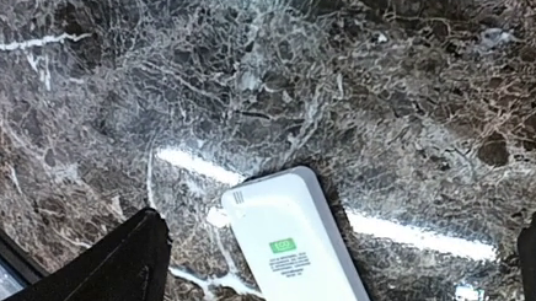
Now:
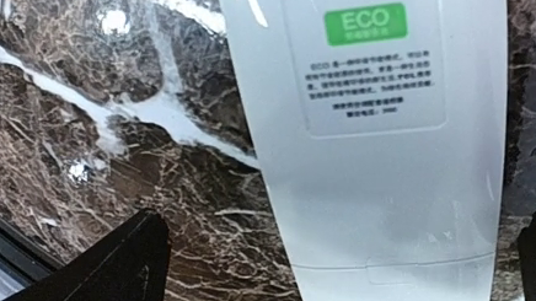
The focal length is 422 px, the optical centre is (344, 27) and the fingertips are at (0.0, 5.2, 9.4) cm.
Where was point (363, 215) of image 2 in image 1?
out of view
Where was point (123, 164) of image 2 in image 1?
out of view
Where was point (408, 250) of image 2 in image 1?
out of view
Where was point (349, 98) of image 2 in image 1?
[285, 270]
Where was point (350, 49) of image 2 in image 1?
[280, 254]
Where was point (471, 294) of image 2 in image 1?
out of view
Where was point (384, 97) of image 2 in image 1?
[296, 269]
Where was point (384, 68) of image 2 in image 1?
[292, 259]
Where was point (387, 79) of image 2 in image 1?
[295, 263]
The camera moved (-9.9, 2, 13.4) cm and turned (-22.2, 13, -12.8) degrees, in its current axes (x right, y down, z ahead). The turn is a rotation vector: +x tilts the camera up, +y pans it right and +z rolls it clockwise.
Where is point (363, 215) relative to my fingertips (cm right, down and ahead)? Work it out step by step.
Same point in image 1: out of view, so can't triangulate
Depth by eye ~ 9.0 cm
Right of the camera ~ 0.4 cm
Down from the camera ~ 4.3 cm
From the fingertips = (right, down, depth) - fingertips = (0.4, 4.3, 9.0) - (0.0, 5.2, 9.4) = (0.4, -0.9, -0.4) cm
Would closing now pinch that exact spot? yes
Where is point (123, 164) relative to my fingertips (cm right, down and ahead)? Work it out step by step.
Same point in image 1: out of view, so can't triangulate
Depth by eye ~ 11.5 cm
Right of the camera ~ -6.9 cm
Down from the camera ~ 4.3 cm
From the fingertips = (right, down, depth) - fingertips = (-6.9, 4.3, 11.5) - (0.0, 5.2, 9.4) = (-6.9, -0.9, 2.1) cm
Would closing now pinch that exact spot? no
